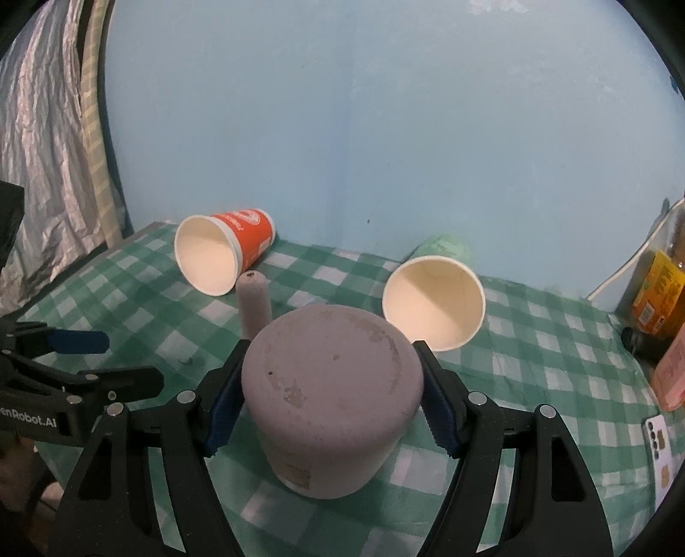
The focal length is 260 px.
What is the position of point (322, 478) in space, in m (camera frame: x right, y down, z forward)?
(-0.004, 0.077, 0.081)

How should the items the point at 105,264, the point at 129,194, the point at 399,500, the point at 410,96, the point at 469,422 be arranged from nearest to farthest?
1. the point at 469,422
2. the point at 399,500
3. the point at 410,96
4. the point at 105,264
5. the point at 129,194

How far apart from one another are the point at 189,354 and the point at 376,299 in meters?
0.19

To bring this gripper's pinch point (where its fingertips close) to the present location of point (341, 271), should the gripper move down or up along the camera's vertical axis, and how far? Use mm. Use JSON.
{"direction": "up", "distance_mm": 45}

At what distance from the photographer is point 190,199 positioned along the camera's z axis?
0.40 metres

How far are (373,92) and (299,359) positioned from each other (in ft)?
0.97

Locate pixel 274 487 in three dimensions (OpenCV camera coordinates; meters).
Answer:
(-0.034, 0.124, 0.118)

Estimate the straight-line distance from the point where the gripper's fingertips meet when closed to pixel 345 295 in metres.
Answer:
0.15

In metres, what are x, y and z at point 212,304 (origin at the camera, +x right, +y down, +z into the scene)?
(-0.122, 0.027, 0.251)

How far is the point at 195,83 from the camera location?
28.4 centimetres

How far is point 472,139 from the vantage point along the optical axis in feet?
0.79

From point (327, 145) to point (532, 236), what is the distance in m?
0.29

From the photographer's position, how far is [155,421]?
62mm

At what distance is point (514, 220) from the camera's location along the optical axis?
0.888ft

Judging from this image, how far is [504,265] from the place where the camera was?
0.30m

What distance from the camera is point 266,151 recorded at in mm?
321

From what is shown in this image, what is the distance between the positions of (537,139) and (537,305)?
213 millimetres

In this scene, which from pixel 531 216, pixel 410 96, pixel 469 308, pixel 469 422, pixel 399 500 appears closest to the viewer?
pixel 469 422

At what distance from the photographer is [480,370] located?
19.7cm

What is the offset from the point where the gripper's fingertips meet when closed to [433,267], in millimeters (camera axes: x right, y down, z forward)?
(79, -45, 69)

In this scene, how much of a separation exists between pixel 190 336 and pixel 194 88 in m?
0.36

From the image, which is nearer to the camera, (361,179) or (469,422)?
(469,422)

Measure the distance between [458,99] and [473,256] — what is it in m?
0.20

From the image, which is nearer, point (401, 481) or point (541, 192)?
point (401, 481)

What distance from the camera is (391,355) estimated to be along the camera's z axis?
0.09 m

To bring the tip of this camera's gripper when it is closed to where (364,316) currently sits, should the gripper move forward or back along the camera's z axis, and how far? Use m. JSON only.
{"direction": "back", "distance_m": 0.023}

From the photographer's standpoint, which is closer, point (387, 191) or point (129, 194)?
point (387, 191)
